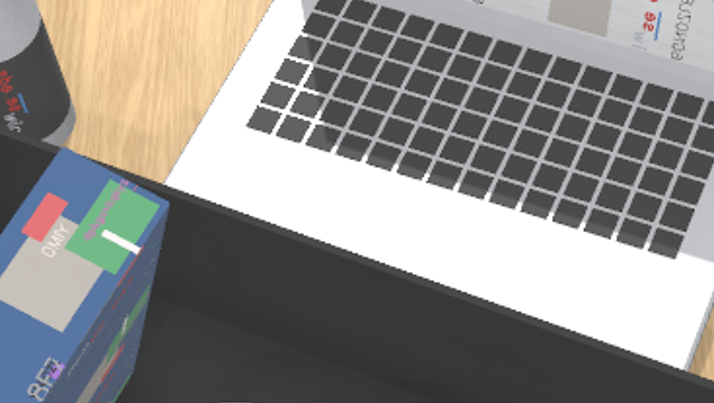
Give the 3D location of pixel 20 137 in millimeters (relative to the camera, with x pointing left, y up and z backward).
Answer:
(170, 33, -957)

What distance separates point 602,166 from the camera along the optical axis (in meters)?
1.045

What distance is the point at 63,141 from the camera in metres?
1.105

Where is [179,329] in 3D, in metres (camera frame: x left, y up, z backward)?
(0.096, -0.070, -1.021)

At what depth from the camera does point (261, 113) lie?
1089 millimetres

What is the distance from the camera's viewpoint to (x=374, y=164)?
1.061 m

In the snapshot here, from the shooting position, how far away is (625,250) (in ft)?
3.324

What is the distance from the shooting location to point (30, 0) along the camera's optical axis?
1.028 meters

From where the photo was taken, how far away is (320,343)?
988 millimetres

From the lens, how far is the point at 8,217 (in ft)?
3.405

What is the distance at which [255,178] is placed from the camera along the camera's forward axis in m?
1.064
